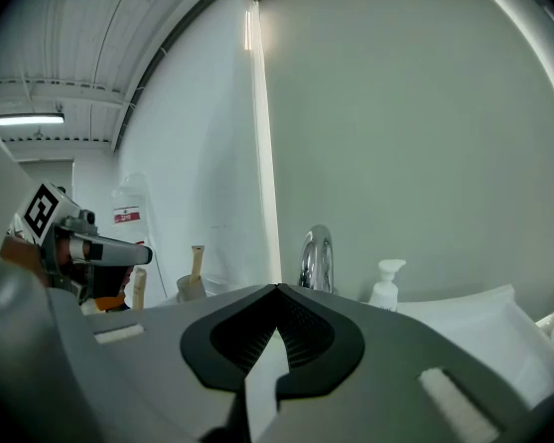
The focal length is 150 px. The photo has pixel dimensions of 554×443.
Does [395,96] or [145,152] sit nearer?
[395,96]

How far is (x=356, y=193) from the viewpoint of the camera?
408 millimetres

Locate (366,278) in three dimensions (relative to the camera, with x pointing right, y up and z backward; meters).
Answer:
(0.285, -0.185, -0.422)

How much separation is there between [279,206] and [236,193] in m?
0.172

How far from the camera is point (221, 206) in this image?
470mm

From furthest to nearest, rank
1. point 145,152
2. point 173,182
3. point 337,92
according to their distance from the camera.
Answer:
1. point 145,152
2. point 173,182
3. point 337,92

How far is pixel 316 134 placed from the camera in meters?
0.438

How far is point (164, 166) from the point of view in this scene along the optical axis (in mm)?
697

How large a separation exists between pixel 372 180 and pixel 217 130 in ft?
1.704

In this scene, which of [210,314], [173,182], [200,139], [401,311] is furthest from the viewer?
[173,182]

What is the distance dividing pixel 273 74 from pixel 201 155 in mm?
457

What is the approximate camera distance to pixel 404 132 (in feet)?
1.011

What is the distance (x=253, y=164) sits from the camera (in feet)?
1.611

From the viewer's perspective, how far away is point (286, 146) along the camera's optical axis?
1.623 feet

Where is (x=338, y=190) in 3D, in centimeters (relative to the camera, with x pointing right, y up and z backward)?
(18.8, 9.5, -43.4)

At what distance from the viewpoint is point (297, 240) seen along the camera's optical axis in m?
0.525

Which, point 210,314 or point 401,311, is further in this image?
point 401,311

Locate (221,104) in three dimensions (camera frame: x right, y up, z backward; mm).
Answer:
(-193, 401, -417)

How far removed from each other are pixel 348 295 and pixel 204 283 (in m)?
0.514

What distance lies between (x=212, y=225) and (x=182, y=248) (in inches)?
12.44

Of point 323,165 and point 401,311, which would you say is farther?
point 323,165

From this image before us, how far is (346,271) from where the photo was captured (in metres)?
0.453

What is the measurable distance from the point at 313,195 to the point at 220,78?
56.6 centimetres
